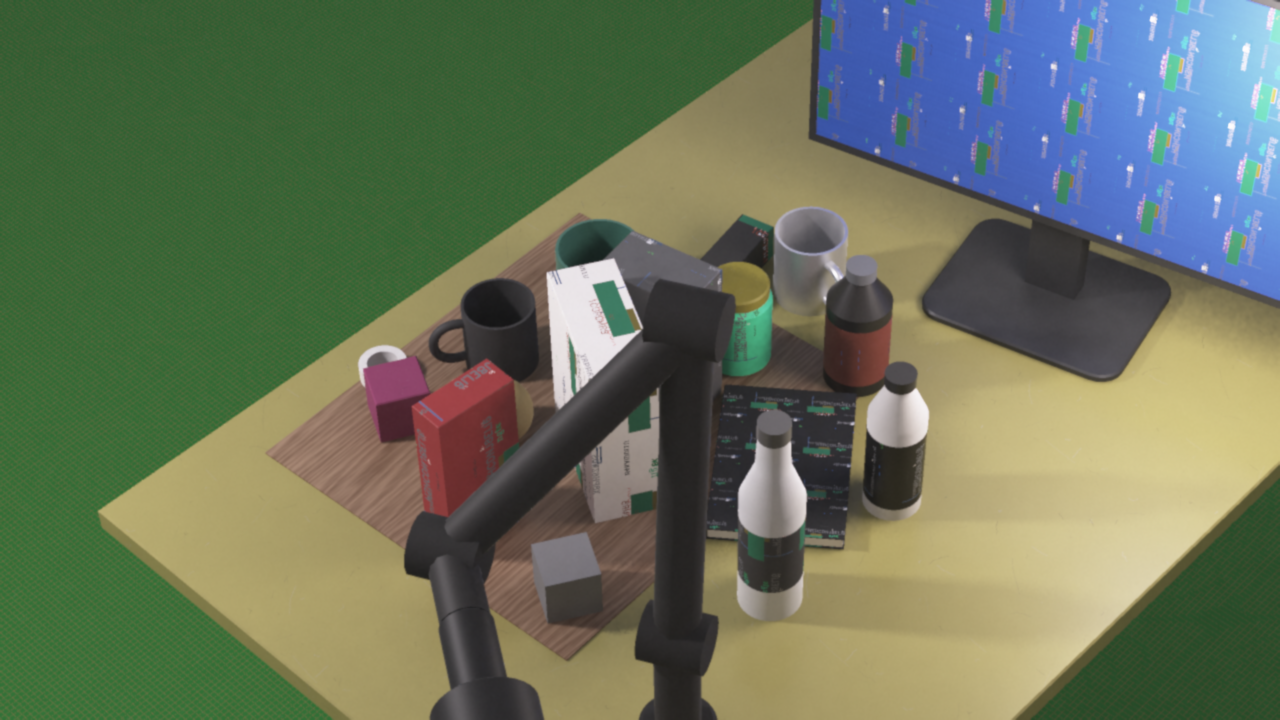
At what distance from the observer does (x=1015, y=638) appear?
88.77 inches

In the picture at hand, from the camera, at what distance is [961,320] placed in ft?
8.316

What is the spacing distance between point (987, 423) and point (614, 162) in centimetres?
54.6

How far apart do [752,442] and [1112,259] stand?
46.3cm

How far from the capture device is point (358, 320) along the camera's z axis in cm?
389.1

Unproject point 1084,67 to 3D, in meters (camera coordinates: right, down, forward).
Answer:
(0.417, -0.275, 2.341)

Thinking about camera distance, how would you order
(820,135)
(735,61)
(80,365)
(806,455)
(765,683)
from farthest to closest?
(735,61) > (80,365) > (820,135) > (806,455) > (765,683)

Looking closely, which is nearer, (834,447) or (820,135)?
(834,447)

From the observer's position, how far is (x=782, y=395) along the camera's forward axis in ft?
8.056

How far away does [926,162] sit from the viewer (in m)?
2.526

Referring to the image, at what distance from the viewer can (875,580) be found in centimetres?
230.6

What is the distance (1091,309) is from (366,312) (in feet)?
5.333

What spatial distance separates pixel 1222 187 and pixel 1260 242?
67 mm

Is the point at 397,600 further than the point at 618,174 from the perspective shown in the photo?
No

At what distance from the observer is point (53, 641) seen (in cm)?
344.8

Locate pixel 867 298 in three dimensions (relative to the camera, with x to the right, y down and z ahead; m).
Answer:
(0.219, -0.059, 2.395)

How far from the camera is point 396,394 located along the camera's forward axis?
2411 millimetres
